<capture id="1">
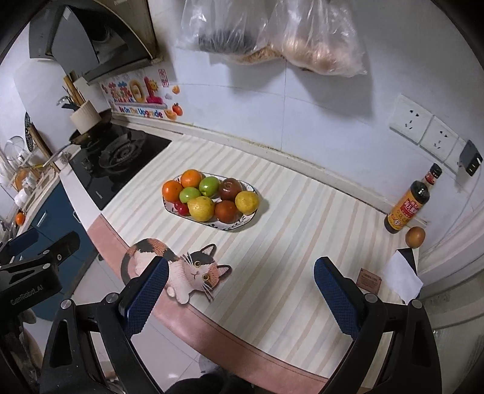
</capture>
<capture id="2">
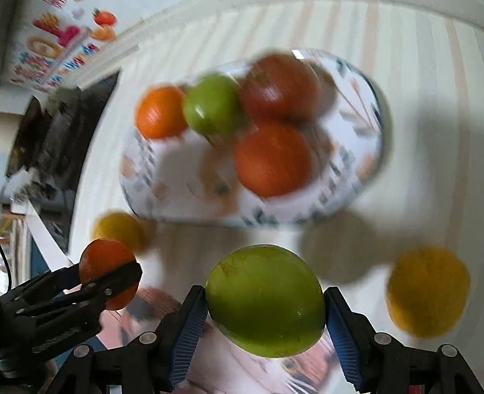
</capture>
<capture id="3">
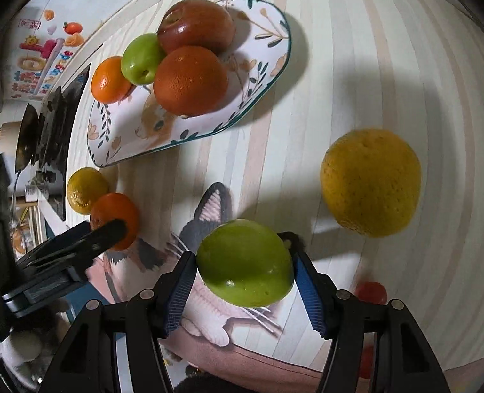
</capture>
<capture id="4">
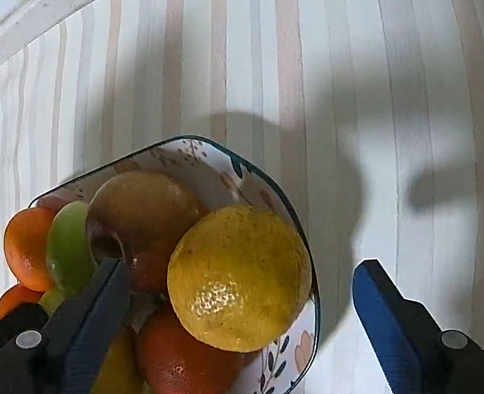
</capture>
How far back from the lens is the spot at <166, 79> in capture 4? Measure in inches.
8.9 inches
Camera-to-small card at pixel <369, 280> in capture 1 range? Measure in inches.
13.9 inches
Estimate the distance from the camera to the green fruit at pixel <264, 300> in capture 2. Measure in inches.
3.6 inches
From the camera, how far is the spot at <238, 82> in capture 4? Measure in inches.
7.9 inches
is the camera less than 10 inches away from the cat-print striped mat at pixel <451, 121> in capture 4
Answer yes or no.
Yes
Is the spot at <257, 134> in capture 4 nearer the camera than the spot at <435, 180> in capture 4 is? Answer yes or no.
No
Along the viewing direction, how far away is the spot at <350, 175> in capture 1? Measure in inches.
18.2 inches
